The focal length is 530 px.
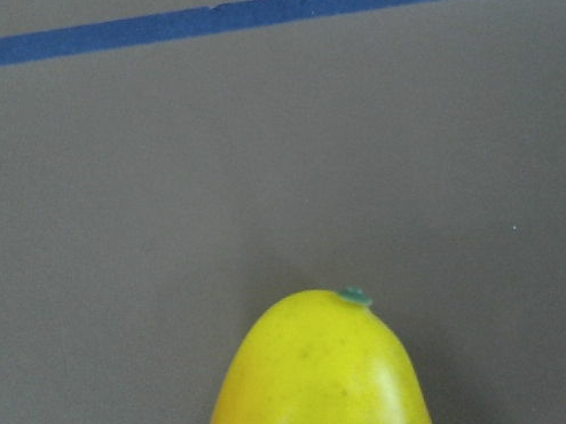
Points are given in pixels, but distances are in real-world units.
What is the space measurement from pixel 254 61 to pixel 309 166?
3.9 cm

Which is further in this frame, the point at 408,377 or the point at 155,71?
the point at 155,71

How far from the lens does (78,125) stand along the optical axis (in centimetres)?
17.2

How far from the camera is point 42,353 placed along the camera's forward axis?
0.17 m

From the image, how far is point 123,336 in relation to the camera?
168 mm

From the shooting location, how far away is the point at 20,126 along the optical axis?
0.17 meters

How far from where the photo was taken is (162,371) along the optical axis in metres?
0.17

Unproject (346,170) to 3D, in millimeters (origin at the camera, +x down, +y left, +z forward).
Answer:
(-13, -20, 171)

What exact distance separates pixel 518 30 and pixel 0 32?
0.564ft

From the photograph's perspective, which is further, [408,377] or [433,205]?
[433,205]

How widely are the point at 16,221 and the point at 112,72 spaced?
2.24 inches

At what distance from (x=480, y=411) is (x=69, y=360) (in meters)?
0.13

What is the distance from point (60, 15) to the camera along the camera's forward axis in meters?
0.17

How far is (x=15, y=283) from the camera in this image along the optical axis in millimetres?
169

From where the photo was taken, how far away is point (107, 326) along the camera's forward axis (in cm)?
16.8

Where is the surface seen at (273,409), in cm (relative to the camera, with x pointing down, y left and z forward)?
(4.8, 0.2, 13.0)

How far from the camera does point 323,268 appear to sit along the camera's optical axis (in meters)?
0.17

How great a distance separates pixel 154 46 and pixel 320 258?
0.09m

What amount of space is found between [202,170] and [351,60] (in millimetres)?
61

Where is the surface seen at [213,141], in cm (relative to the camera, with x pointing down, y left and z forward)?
(-2.3, 2.2, 17.2)
